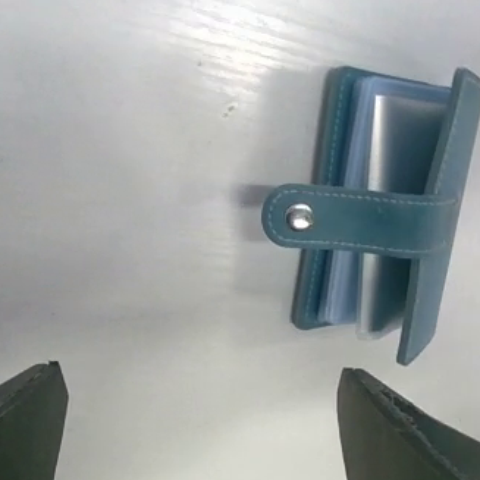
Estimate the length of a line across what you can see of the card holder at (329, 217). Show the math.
True size ≈ 9.8 cm
Edges: (336, 324), (389, 78)
Size in the image = √((389 - 336)² + (324 - 78)²) = 252 px
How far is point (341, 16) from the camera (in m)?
0.234
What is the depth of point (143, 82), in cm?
19.7
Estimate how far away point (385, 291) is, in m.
0.268
